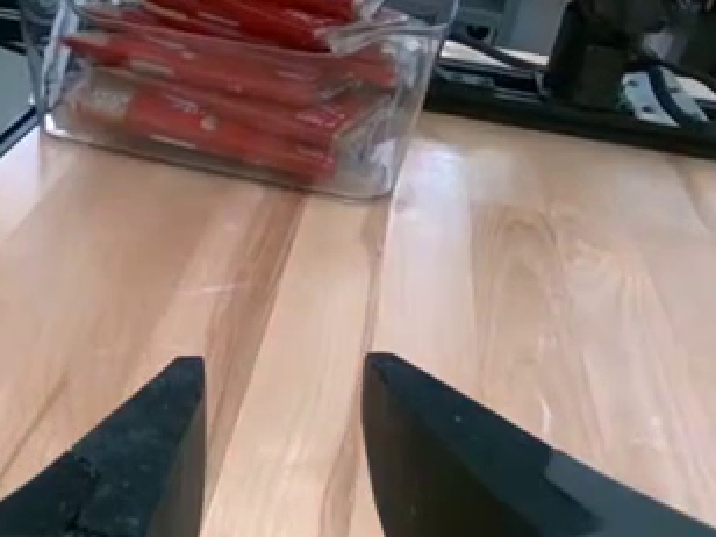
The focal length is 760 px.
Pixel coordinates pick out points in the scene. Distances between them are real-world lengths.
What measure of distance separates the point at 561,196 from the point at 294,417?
26.5 centimetres

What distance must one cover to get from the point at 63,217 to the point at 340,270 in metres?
0.146

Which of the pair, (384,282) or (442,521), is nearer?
(442,521)

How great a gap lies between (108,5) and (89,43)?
2.6 centimetres

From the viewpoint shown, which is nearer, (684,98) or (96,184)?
(96,184)

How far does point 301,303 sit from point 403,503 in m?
0.261

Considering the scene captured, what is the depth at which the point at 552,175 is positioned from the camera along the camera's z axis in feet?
1.675

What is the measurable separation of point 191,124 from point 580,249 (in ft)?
0.742

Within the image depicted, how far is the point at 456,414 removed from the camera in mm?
87

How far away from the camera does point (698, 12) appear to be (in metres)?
2.706

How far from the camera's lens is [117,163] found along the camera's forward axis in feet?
1.404

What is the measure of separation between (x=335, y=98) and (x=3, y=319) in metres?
0.217

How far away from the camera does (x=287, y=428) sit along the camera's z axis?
285mm

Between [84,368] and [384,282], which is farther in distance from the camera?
[384,282]

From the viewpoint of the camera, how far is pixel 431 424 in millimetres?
84

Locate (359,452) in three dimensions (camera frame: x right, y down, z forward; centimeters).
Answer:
(-0.1, 6.7, 28.3)

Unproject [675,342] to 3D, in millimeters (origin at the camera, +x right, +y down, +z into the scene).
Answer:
(142, 34, 380)

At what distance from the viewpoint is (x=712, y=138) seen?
0.567 metres

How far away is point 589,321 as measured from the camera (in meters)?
0.382

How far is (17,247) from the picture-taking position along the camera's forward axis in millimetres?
343

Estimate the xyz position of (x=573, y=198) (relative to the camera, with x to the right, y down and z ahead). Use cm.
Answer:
(12.6, -4.3, 48.7)

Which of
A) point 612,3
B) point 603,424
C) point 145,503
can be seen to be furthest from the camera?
point 612,3

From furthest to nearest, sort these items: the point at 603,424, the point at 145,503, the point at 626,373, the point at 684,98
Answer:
1. the point at 684,98
2. the point at 626,373
3. the point at 603,424
4. the point at 145,503
